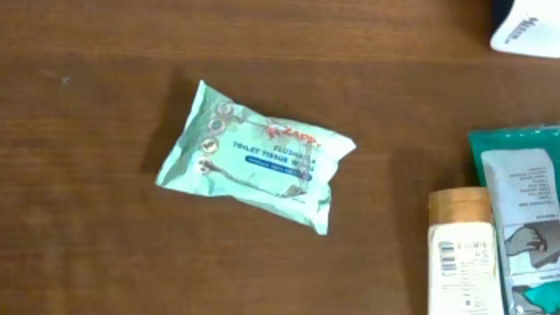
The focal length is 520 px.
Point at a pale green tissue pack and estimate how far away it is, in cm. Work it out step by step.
Position in the image: (255, 157)
Opposite edges: (183, 134), (329, 182)
Apparent size = sqrt((329 - 183)**2 + (182 - 134)**2) = 154 px
Actual size ~ 11.1 cm
Distance = focal length * actual size / apparent size = 520 * 11.1 / 154 = 37.5 cm
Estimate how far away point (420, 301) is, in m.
0.41
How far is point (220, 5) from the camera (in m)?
0.43
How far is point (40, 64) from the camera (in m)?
0.39
